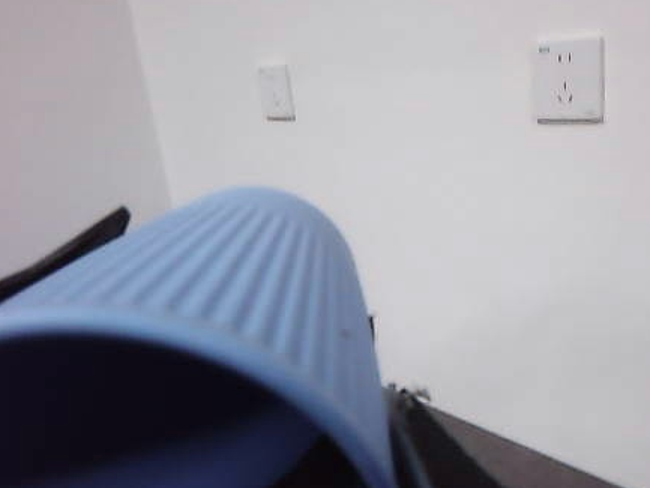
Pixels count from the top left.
Is the wall socket near <569, 75> more than 8 inches in width?
nope
distance from camera to the wall socket near <569, 75>? Answer in a sentence.
It's 28.7 inches away.
